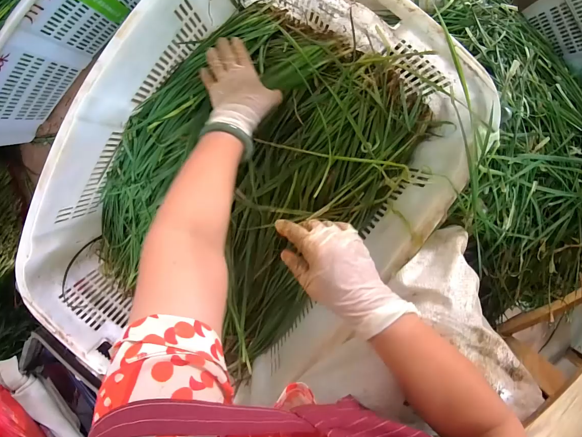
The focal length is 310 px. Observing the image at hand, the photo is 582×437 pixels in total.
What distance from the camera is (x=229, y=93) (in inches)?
15.12

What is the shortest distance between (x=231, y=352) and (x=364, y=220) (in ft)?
1.107

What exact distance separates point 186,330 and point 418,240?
0.275m

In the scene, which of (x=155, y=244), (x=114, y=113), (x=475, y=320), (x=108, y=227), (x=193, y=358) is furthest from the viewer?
(x=108, y=227)

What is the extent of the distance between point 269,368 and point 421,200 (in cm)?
35.0

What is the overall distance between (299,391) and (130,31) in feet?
1.444

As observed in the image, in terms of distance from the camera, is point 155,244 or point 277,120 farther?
point 277,120

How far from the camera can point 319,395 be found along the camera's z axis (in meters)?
0.317

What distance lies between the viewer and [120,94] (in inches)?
14.72

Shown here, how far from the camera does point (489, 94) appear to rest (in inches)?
12.38

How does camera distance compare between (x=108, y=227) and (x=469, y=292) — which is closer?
(x=469, y=292)

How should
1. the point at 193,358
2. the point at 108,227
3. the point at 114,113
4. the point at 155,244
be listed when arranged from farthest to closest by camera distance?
1. the point at 108,227
2. the point at 114,113
3. the point at 155,244
4. the point at 193,358

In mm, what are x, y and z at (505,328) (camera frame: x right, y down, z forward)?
(440, 232, 505)

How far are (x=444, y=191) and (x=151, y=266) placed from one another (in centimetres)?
31.8

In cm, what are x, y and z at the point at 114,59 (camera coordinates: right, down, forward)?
(-22.3, -19.6, 30.6)

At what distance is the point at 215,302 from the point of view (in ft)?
0.822

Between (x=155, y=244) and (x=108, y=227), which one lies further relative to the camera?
(x=108, y=227)

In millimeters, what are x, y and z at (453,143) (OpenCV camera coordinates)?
(218, -102, 371)

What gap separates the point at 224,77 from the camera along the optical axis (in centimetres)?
39.6

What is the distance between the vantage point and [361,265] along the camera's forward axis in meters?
0.291

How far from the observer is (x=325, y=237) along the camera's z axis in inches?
11.89

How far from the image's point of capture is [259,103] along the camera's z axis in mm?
395

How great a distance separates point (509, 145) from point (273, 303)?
474 millimetres
